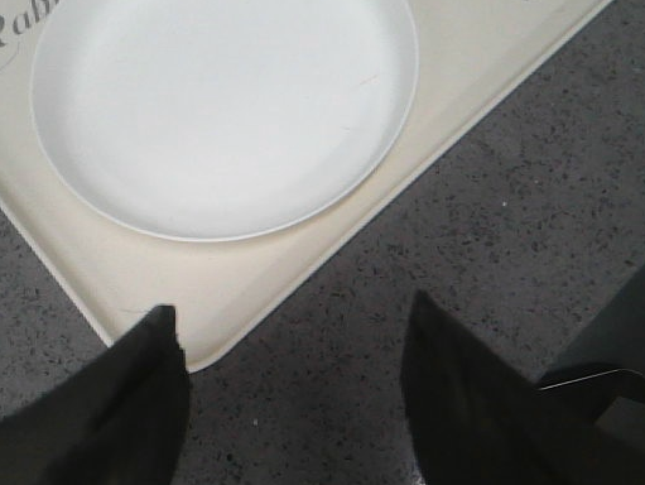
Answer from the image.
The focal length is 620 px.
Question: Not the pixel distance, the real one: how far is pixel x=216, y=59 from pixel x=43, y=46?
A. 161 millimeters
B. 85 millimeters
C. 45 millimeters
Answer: B

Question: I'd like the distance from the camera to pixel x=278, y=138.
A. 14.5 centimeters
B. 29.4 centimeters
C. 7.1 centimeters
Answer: B

